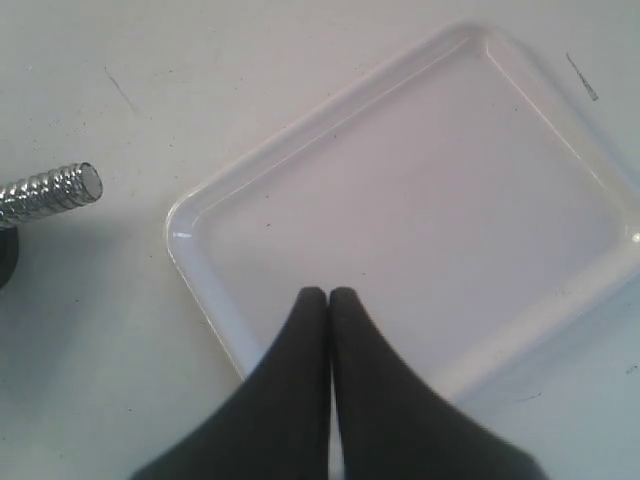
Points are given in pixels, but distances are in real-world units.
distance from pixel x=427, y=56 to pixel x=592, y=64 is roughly 118 mm
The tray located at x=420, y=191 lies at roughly 342 mm from the camera.
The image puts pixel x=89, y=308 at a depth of 334 mm.
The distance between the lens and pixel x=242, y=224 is 343 mm.
